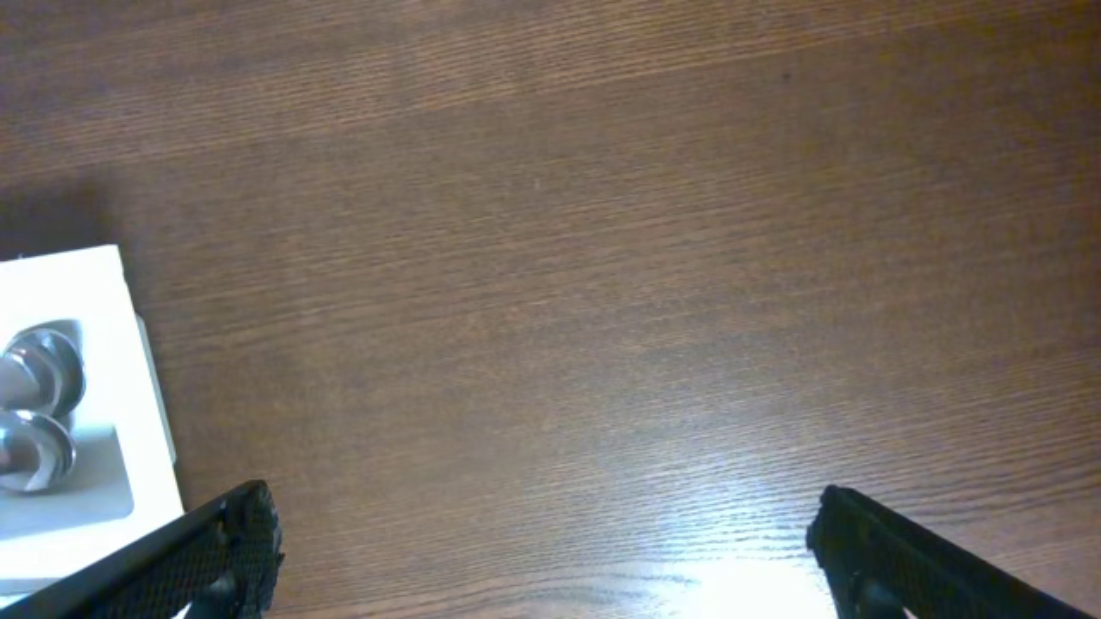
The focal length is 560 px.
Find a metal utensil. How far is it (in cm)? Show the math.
Position in the image: (36, 441)
Opposite edges: (37, 413), (37, 490)
Span in pixels = 490 - 413 = 77 px
Real span ≈ 3.6 cm
Distance = focal length * real span / span in pixels = 560 * 3.6 / 77 = 26.2 cm
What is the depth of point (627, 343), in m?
0.295
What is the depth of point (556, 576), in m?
0.299
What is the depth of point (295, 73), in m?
0.282
